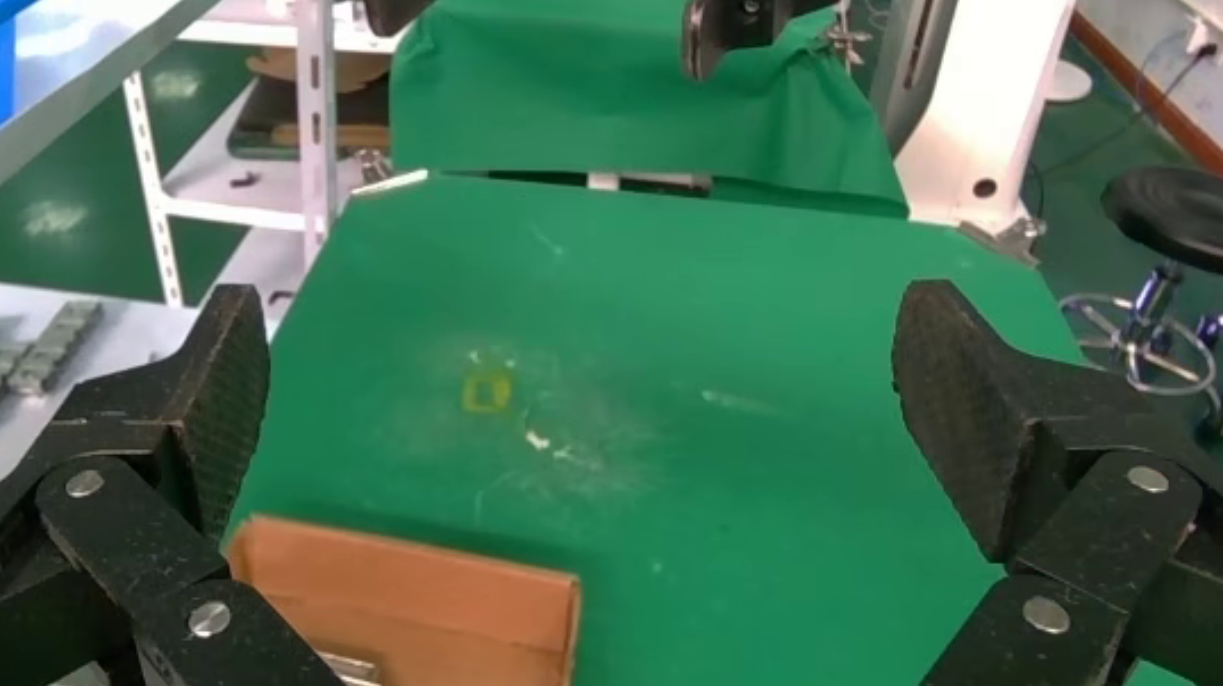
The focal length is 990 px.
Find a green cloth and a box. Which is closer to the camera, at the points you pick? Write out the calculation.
Green cloth: pixel (544, 87), depth ~ 135.3 cm
Box: pixel (462, 621), depth ~ 51.1 cm
Depths: 51.1 < 135.3
Answer: box
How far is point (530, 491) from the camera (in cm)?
60.3
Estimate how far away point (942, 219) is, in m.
1.964
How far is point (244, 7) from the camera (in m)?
1.553
